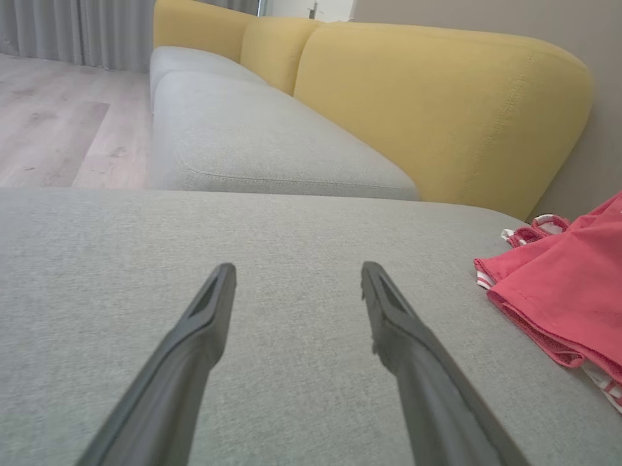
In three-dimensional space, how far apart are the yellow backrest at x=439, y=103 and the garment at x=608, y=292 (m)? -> It's about 0.608 metres.
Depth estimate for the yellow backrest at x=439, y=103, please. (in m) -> Maybe 0.759 metres.
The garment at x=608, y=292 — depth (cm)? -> That's 26.7 centimetres.
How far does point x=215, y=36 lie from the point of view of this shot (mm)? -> Depth: 2337 millimetres.
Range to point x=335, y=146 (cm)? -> Approximately 73.4 centimetres.
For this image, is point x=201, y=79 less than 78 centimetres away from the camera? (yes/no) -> No
